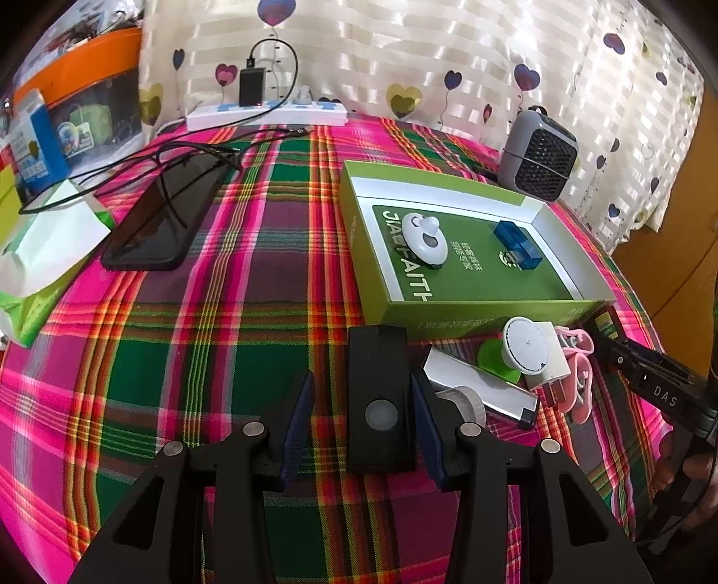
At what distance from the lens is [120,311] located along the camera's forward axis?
4.82 inches

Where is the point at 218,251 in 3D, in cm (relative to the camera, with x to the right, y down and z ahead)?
(-9.2, -3.6, 16.4)

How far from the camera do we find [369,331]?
0.123 m

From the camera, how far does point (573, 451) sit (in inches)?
4.69

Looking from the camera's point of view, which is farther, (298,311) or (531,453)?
(298,311)

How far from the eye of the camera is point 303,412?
9.2 cm

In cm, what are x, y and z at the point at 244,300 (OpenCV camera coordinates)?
(-6.3, -0.3, 14.5)

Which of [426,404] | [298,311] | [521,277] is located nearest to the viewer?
[426,404]

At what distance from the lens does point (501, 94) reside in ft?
1.308

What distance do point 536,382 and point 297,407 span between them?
0.134m

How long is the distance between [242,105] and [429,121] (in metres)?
0.360

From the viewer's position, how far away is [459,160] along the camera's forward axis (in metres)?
0.370

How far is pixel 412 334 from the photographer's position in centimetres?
14.1

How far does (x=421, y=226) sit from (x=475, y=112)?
0.480m

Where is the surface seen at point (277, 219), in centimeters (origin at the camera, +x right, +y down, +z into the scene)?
(-6.0, -6.4, 19.3)

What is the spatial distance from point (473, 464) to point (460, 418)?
0.071ft

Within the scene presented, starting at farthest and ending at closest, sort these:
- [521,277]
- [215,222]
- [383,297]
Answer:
[521,277] → [215,222] → [383,297]

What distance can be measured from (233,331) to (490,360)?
0.142 metres

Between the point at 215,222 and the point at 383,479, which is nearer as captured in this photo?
the point at 383,479

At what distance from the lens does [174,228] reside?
15.9cm

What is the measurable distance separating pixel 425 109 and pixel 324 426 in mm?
565

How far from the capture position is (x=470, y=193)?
238 millimetres

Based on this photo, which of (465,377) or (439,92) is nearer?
(465,377)
